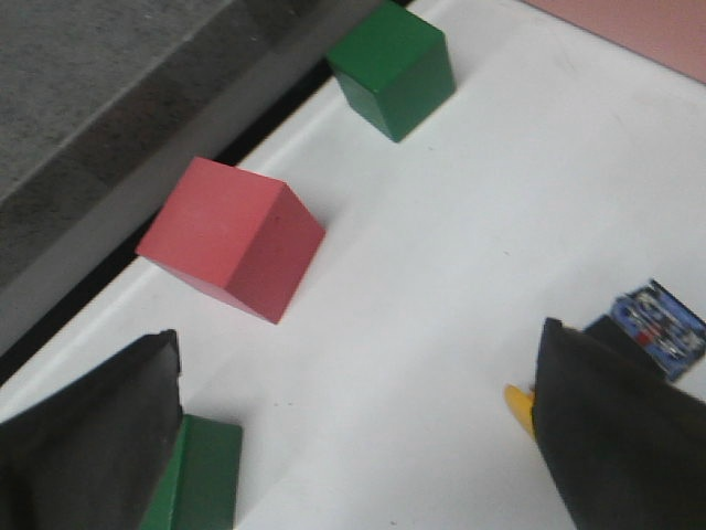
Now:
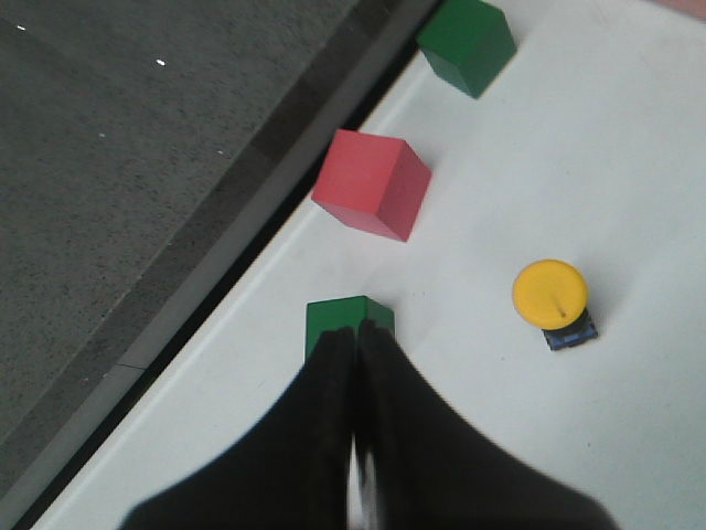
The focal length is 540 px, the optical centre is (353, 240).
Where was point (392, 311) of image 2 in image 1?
[240, 429]
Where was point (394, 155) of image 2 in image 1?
[267, 203]
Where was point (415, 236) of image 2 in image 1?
[291, 316]
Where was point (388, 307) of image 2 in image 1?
[236, 422]
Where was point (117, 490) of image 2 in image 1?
out of view
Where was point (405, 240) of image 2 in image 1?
[275, 320]
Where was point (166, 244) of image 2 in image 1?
out of view
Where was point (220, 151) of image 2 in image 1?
[5, 168]
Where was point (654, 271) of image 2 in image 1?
hidden
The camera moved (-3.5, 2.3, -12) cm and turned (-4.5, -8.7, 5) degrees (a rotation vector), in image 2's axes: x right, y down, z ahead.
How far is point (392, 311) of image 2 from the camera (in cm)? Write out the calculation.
Same point in image 1: (240, 429)
Lens distortion: small
Corrected for the turn = (240, 429) rotated by (4.5, 8.7, -5) degrees = (339, 385)
Shift in y = 385 - 311 = 74 px
Pixels from centre = 385 - 240 = 145 px
Depth = (focal length × move down - pixels from centre × move ahead) / shift = (540 × 2.3 - 145 × (-12)) / 74 = (1242 - (-1740)) / 74 = 2982 / 74 = 40.3 cm
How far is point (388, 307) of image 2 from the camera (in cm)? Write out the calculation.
Same point in image 1: (236, 422)
Lens distortion: small
Corrected for the turn = (236, 422) rotated by (4.5, 8.7, -5) degrees = (335, 379)
Shift in y = 379 - 307 = 72 px
Pixels from centre = 379 - 240 = 139 px
Depth = (focal length × move down - pixels from centre × move ahead) / shift = (540 × 2.3 - 139 × (-12)) / 72 = (1242 - (-1668)) / 72 = 2910 / 72 = 40.4 cm
